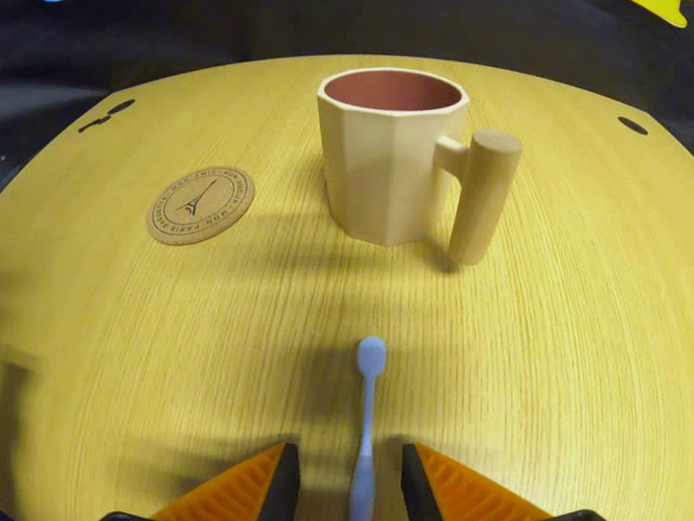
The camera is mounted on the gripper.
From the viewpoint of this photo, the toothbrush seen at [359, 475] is 0.126 m away.
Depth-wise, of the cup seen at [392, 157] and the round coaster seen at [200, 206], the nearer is the cup.
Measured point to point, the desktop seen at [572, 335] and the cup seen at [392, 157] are 0.149 m apart.
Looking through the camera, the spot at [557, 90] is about 0.403 m away.
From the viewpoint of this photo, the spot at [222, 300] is 0.190 m away.
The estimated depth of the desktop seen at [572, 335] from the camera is 0.166 m.
